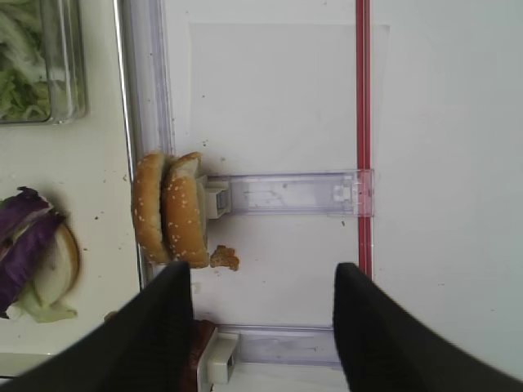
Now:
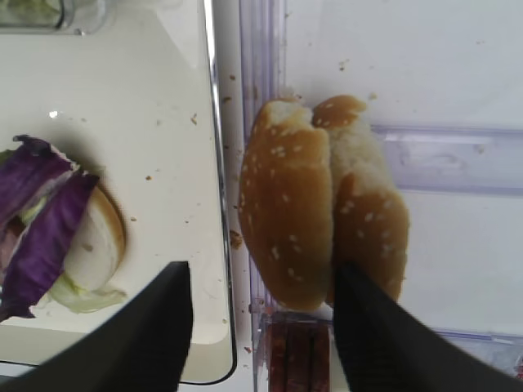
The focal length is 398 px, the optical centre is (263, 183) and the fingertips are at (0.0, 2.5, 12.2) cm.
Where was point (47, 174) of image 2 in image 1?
[33, 208]
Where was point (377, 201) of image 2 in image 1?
[180, 181]
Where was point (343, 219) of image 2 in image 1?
[168, 192]
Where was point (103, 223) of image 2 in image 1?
[64, 247]
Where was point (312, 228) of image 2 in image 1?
[148, 192]
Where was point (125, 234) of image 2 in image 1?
[79, 260]
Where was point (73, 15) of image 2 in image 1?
[56, 114]
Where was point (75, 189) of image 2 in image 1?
[49, 220]
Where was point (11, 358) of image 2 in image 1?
out of view
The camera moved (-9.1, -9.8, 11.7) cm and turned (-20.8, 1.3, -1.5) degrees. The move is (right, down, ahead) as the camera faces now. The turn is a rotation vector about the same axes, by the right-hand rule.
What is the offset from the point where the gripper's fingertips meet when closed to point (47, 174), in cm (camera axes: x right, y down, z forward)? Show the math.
Match in image 1: (33, 208)
Lens distortion: small
Without the rotation = (33, 208) rotated by (20.8, -1.3, 1.5) degrees = (11, 52)
Parallax in y = 52 - 174 = -122 px
Pixels from centre = 52 - 183 = -131 px
Depth = (focal length · move down - pixels from centre · move ahead) / parallax = (398 · (-9.8) - (-131) · 11.7) / (-122) = (-3900.4 - (-1532.7)) / (-122) = -2367.7 / (-122) = 19.4 cm
Right of the camera = (x - centre x) · depth / focal length = (47 - 263) · 19.4 / 398 = -10.5 cm
Down from the camera = (y - centre y) · depth / focal length = (174 - 183) · 19.4 / 398 = -0.4 cm
From the fingertips = (right, down, depth) - fingertips = (-10.5, -0.4, 19.4) - (0.0, 2.5, 12.2) = (-10.5, -2.9, 7.2) cm
Would closing now pinch that exact spot? no
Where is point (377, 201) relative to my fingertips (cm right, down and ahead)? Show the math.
Match in image 1: (180, 181)
Lens distortion: small
Without the rotation = (180, 181) rotated by (20.8, -1.3, 1.5) degrees = (166, 27)
Parallax in x = 166 - 377 = -211 px
Pixels from centre = 166 - 263 = -97 px
Depth = (focal length · move right - pixels from centre · move ahead) / parallax = (398 · (-9.1) - (-97) · 11.7) / (-211) = (-3621.8 - (-1134.9)) / (-211) = -2486.9 / (-211) = 11.8 cm
Right of the camera = (x - centre x) · depth / focal length = (377 - 263) · 11.8 / 398 = 3.4 cm
Down from the camera = (y - centre y) · depth / focal length = (201 - 183) · 11.8 / 398 = 0.5 cm
From the fingertips = (right, down, depth) - fingertips = (3.4, 0.5, 11.8) - (0.0, 2.5, 12.2) = (3.4, -2.0, -0.4) cm
Would closing now pinch that exact spot? no
